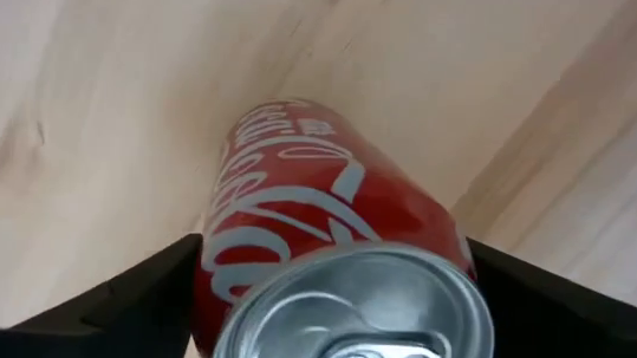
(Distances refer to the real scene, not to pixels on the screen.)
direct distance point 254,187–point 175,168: 0.099 metres
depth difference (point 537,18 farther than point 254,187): 0.090 metres
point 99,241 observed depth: 0.179 metres
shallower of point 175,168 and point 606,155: point 175,168
